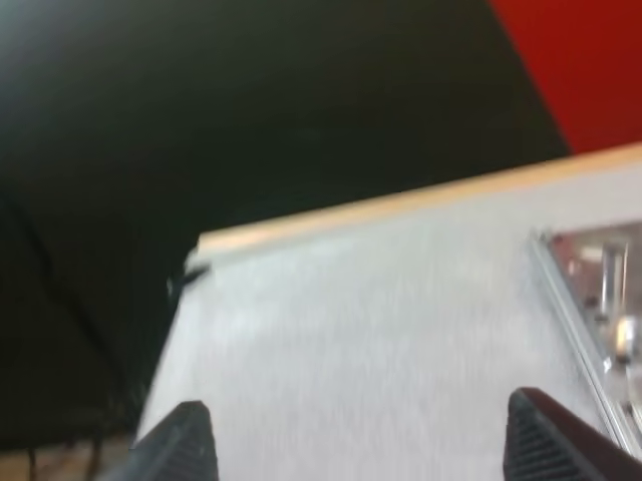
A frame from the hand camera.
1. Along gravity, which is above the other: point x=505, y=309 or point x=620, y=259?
Point x=620, y=259.
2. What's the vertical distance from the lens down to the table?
~38.7 cm.
